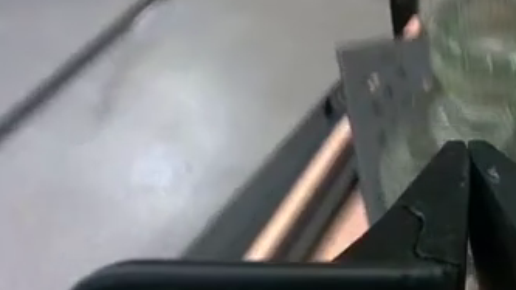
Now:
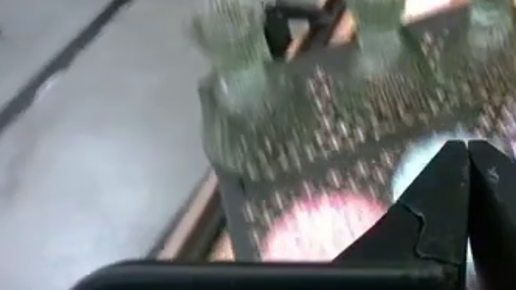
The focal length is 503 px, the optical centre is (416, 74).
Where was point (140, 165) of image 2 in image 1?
[223, 106]
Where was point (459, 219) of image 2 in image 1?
on the gripper
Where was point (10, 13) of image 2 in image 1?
out of view
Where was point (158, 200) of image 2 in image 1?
[236, 144]
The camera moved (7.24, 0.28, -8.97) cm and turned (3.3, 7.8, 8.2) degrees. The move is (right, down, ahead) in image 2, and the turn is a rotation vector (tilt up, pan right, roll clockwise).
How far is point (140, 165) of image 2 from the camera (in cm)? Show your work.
Same point in image 1: (223, 106)
Lens distortion: small
With the camera's turn undone = (223, 106) rotated by (-3.3, -7.8, -8.2) degrees = (147, 173)
Parallax in y = 173 - 165 = 8 px, too small to triangulate
Estimated depth ≈ 140.5 cm
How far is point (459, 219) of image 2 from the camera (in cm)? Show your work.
Same point in image 1: it moves with the camera, so can't triangulate
Estimated depth ≈ 6.9 cm
